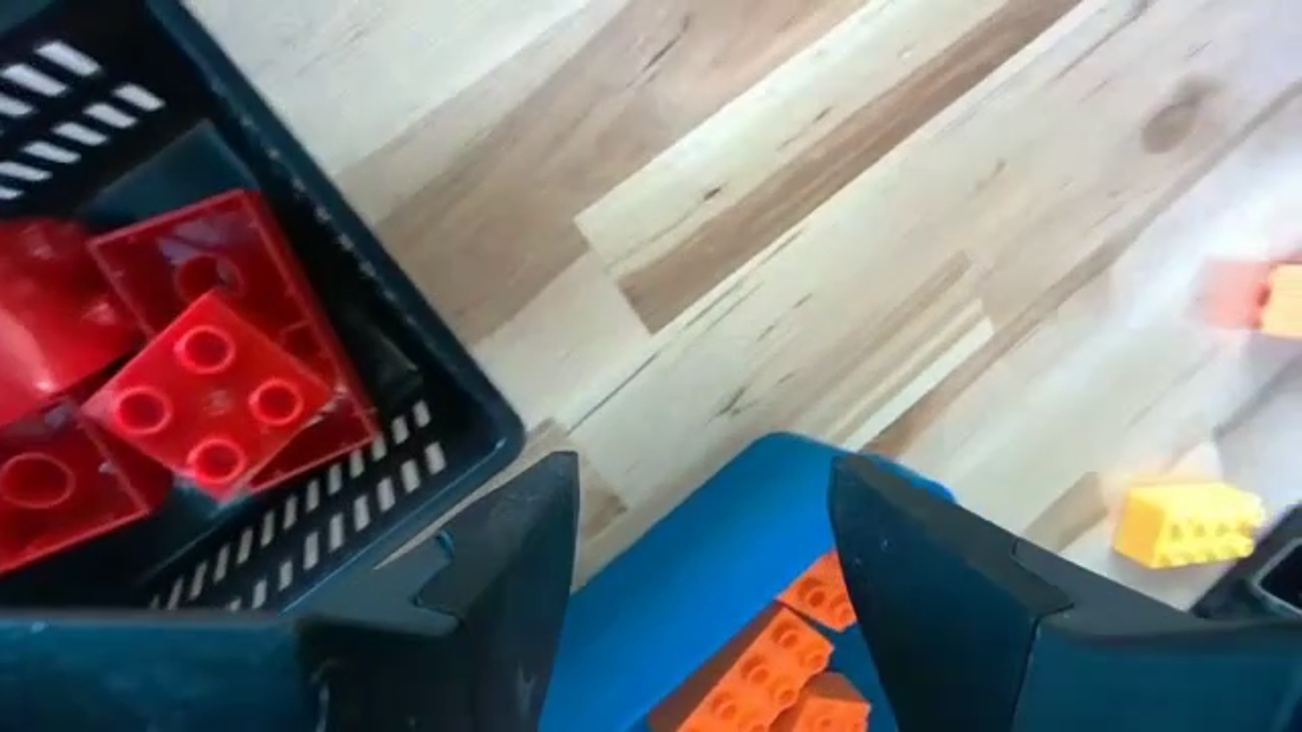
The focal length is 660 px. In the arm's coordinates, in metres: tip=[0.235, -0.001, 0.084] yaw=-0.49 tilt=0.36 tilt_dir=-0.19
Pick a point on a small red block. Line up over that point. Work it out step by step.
Small red block: at (78, 491)
Where the gripper would land: (577, 358)
Error right in the picture ≈ -0.122 m
Error up in the picture ≈ -0.016 m
Picture right, in the arm's axes = (cos(yaw), sin(yaw)) = (cos(-0.49), sin(-0.49)) = (0.882, -0.471)
Picture up, in the arm's axes = (-sin(yaw), cos(yaw)) = (0.471, 0.882)
Move = error right × picture right + error up × picture up = -0.122 × (0.882, -0.471) + (-0.016) × (0.471, 0.882) = (-0.115, 0.043) m
New position = tip + move = (0.235, -0.001) + (-0.115, 0.043) = (0.120, 0.042) m
Length of the move = √((-0.115)² + 0.043²) = 0.123 m
Lined up already (within 0.02 m)? 0.123 ≥ 0.02, so no
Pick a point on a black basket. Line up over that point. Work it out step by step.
Black basket: at (143, 131)
Where the gripper would land: (577, 358)
Error right in the picture ≈ -0.101 m
Error up in the picture ≈ 0.063 m
Picture right, in the arm's axes = (cos(yaw), sin(yaw)) = (cos(-0.49), sin(-0.49)) = (0.882, -0.471)
Picture up, in the arm's axes = (-sin(yaw), cos(yaw)) = (0.471, 0.882)
Move = error right × picture right + error up × picture up = -0.101 × (0.882, -0.471) + 0.063 × (0.471, 0.882) = (-0.059, 0.103) m
New position = tip + move = (0.235, -0.001) + (-0.059, 0.103) = (0.176, 0.102) m
Length of the move = √((-0.059)² + 0.103²) = 0.119 m
Lined up already (within 0.02 m)? 0.119 ≥ 0.02, so no
